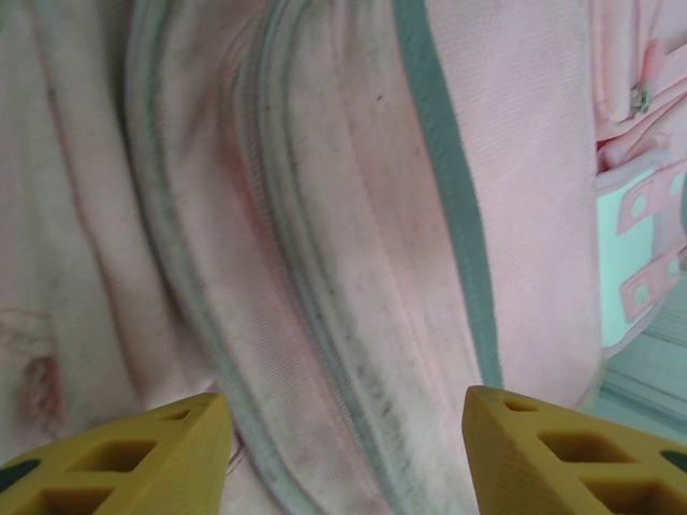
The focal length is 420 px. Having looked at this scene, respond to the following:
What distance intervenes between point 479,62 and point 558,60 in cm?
4.1

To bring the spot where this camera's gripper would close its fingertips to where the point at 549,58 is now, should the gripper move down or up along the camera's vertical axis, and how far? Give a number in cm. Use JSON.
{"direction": "up", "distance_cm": 10.1}

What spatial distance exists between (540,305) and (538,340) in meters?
0.019

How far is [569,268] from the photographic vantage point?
193 mm

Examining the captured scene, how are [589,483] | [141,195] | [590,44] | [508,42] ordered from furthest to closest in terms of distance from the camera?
[590,44]
[508,42]
[141,195]
[589,483]

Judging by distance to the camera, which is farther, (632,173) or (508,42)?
(632,173)

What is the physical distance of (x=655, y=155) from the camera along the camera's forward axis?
0.699ft

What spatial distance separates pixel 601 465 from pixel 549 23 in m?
0.135

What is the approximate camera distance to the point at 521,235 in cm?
17.0

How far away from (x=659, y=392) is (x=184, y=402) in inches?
29.52

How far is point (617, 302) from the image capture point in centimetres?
23.7

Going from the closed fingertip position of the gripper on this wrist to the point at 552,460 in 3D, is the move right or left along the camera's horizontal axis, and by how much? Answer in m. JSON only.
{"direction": "right", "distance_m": 0.031}

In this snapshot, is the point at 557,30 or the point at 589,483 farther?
the point at 557,30

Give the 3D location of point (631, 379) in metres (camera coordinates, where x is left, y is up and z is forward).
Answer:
(-0.451, -0.192, 0.637)

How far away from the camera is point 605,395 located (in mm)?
655

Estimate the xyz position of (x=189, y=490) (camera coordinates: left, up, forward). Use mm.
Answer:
(26, -41, 72)

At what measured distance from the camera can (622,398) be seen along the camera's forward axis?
0.640 m

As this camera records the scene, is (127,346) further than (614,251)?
No

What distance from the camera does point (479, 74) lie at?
0.127 meters

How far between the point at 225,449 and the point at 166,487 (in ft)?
0.098

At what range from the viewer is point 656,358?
0.622 meters

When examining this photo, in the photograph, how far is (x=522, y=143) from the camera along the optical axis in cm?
15.0

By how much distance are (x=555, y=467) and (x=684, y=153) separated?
9.61 inches

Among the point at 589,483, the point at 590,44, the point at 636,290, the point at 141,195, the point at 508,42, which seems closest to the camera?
the point at 589,483

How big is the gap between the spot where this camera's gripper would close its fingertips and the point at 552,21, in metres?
0.138

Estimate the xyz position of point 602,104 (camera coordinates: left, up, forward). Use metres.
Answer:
(-0.113, 0.064, 0.177)

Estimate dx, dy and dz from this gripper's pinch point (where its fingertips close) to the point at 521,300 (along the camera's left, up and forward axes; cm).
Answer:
(-7.9, 1.4, 8.8)
